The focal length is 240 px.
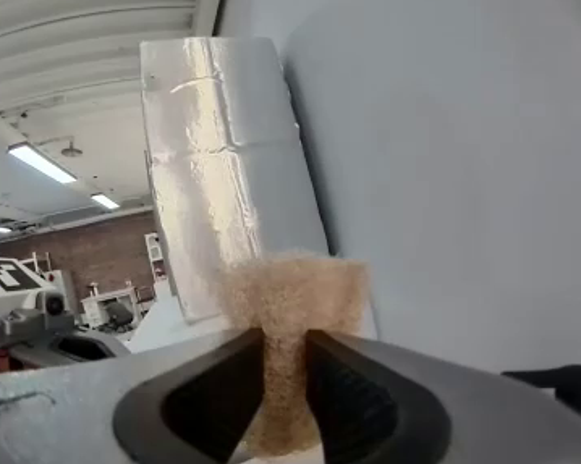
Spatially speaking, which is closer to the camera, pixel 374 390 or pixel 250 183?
pixel 374 390

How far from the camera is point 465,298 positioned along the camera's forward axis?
0.339 metres

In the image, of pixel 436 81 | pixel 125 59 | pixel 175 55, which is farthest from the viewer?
pixel 125 59

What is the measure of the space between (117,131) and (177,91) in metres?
2.705

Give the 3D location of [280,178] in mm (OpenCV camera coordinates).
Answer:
(-23, -123, 556)

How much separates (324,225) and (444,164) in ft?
1.198

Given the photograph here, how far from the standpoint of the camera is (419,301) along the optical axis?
0.422m

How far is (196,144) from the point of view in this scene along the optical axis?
1.606 feet

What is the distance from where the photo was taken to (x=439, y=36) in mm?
255

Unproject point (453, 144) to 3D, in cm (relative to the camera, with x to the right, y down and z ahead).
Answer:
(23.7, -12.1, 30.1)

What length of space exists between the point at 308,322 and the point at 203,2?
163.6cm

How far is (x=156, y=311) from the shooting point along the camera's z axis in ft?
2.137

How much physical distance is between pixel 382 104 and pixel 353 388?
1.455ft

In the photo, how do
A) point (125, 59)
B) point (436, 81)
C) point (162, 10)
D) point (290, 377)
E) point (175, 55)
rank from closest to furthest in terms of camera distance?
point (290, 377), point (436, 81), point (175, 55), point (162, 10), point (125, 59)

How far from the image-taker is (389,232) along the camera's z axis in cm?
45.6

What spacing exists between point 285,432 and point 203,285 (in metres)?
0.408

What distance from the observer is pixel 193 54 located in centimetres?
49.1

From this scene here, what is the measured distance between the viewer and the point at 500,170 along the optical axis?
25.2cm

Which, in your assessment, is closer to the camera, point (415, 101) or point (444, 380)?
point (444, 380)

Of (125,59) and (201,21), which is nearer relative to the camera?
(201,21)

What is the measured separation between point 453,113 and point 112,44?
82.80 inches

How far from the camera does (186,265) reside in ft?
1.548

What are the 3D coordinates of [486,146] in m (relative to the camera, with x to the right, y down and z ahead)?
(0.260, -0.107, 0.260)
